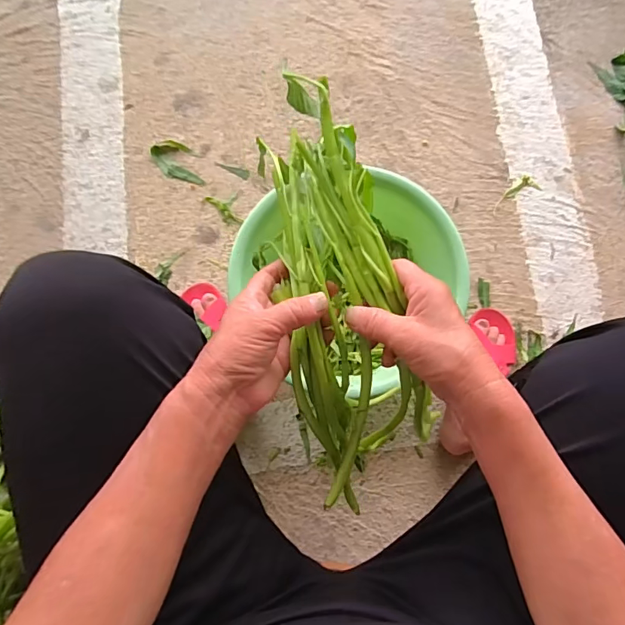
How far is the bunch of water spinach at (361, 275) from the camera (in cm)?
39.5
